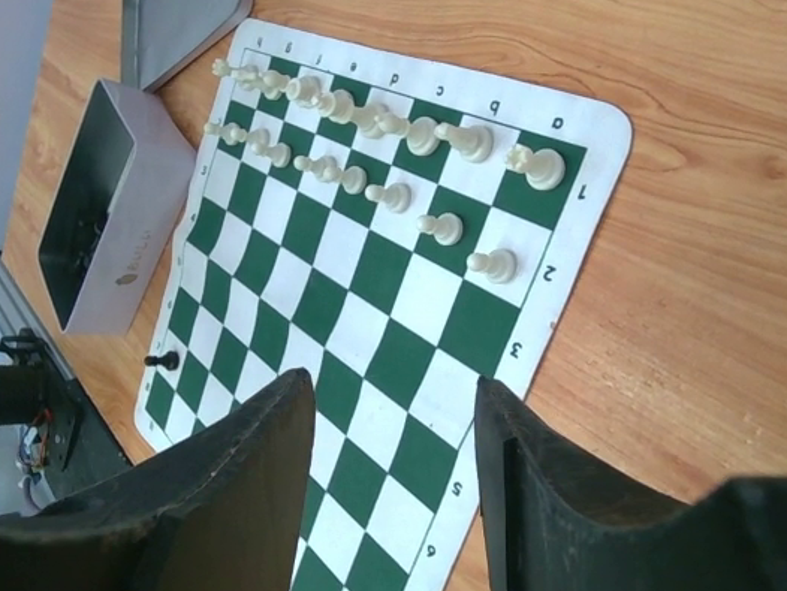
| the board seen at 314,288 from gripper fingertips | 24.8 centimeters. |
